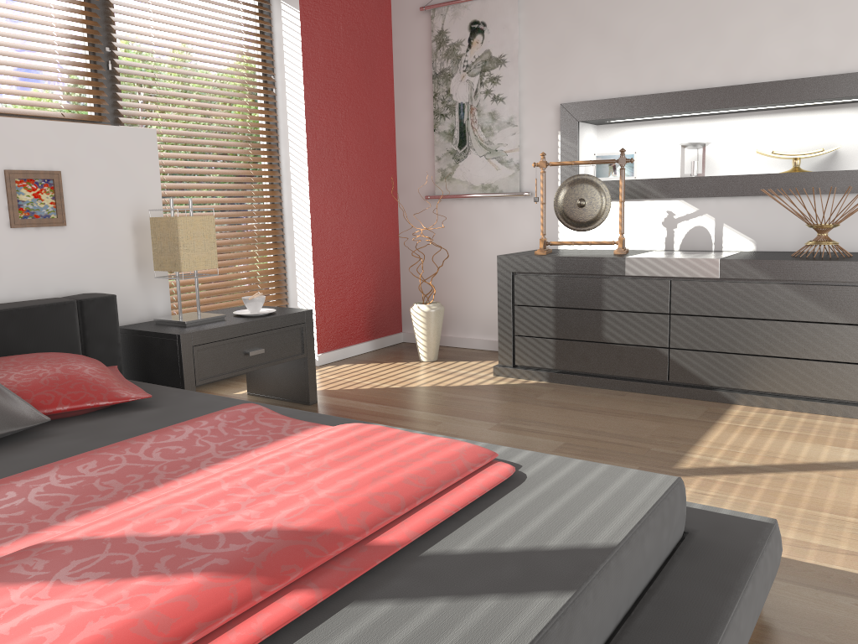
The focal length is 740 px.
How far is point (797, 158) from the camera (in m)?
3.423
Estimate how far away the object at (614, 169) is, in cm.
394.8
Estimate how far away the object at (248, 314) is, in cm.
316.4
